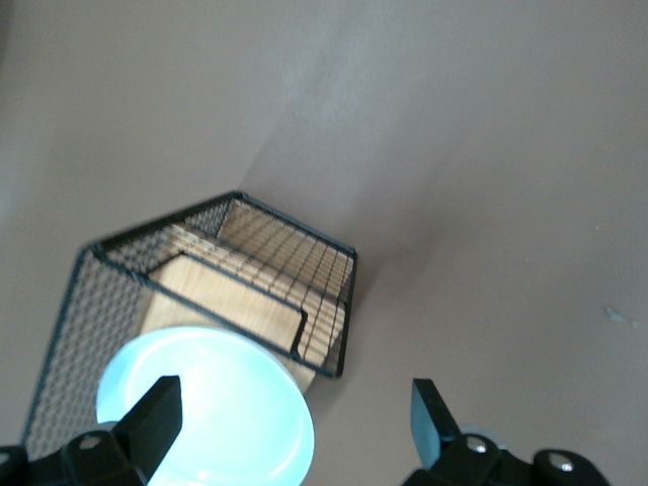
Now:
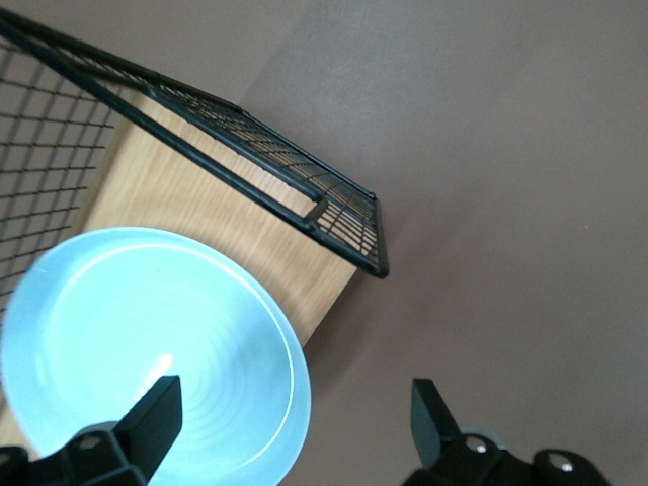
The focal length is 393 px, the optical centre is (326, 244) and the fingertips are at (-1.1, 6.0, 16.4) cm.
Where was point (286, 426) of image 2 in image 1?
[297, 447]
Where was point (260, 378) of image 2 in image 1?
[276, 414]
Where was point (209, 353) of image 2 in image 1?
[237, 402]
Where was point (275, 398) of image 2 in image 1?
[287, 427]
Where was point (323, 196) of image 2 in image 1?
[306, 304]
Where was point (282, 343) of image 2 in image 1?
[289, 389]
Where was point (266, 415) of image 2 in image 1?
[282, 440]
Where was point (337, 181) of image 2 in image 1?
[322, 251]
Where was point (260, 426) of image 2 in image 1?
[278, 449]
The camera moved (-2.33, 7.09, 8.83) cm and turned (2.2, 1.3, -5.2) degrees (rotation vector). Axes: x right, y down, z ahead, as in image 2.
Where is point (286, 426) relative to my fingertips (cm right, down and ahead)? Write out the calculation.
In image 1: (297, 447)
Lens distortion: small
Without the rotation = (297, 447) rotated by (-2.2, -1.3, 5.2) degrees = (268, 463)
Disparity in y = 463 - 426 = 37 px
Pixels from centre = 463 - 244 = 219 px
Depth = (focal length × move down - pixels from centre × move ahead) / disparity = (393 × 7.09 - 219 × 8.83) / 37 = (2786.37 - 1933.77) / 37 = 852.6 / 37 = 23.0 cm
Right of the camera = (x - centre x) × depth / focal length = (286 - 326) × 23.0 / 393 = -2.3 cm
Down from the camera = (y - centre y) × depth / focal length = (426 - 244) × 23.0 / 393 = 10.7 cm
Offset = (right, down, depth) - fingertips = (-2.3, 10.7, 23.0) - (-1.1, 6.0, 16.4) = (-1.2, 4.7, 6.6) cm
Between the fingers? no
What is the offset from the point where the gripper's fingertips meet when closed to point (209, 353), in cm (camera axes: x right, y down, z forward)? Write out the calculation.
In image 1: (237, 402)
Lens distortion: small
Without the rotation = (237, 402) rotated by (-2.2, -1.3, 5.2) degrees = (211, 411)
Disparity in y = 411 - 353 = 58 px
Pixels from centre = 411 - 244 = 167 px
Depth = (focal length × move down - pixels from centre × move ahead) / disparity = (393 × 7.09 - 167 × 8.83) / 58 = (2786.37 - 1474.61) / 58 = 1311.76 / 58 = 22.6 cm
Right of the camera = (x - centre x) × depth / focal length = (209 - 326) × 22.6 / 393 = -6.7 cm
Down from the camera = (y - centre y) × depth / focal length = (353 - 244) × 22.6 / 393 = 6.3 cm
Offset = (right, down, depth) - fingertips = (-6.7, 6.3, 22.6) - (-1.1, 6.0, 16.4) = (-5.6, 0.3, 6.2) cm
Between the fingers? no
